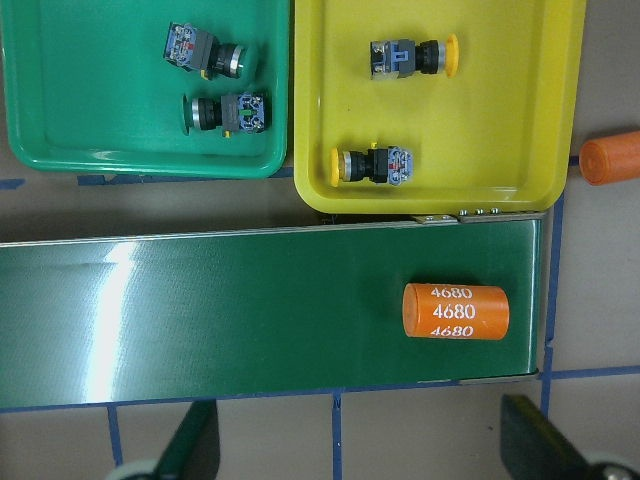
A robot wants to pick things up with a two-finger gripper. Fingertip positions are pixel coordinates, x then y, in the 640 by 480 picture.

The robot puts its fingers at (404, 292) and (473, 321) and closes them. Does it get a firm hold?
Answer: No

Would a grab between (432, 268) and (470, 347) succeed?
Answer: Yes

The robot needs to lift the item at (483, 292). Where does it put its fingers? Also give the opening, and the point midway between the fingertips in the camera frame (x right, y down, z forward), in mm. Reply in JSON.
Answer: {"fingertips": [[449, 342], [455, 272]], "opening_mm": 66, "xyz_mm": [115, 64, 420]}

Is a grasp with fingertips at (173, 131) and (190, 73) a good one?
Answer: No

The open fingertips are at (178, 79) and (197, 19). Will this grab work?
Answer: Yes

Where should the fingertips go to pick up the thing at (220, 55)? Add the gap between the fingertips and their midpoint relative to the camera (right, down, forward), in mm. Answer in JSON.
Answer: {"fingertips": [[206, 91], [221, 26]], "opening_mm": 61, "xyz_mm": [-106, -167, 436]}

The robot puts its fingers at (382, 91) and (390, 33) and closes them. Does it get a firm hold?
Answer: Yes

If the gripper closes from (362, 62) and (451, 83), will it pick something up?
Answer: Yes

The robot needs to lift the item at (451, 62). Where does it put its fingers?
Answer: [[409, 89], [410, 34]]

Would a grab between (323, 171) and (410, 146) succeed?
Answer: Yes

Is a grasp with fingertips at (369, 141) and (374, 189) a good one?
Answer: Yes

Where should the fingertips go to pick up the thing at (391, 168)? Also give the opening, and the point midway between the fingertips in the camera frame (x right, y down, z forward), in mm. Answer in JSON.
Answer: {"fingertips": [[324, 165], [413, 163]], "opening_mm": 90, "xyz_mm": [43, -72, 461]}

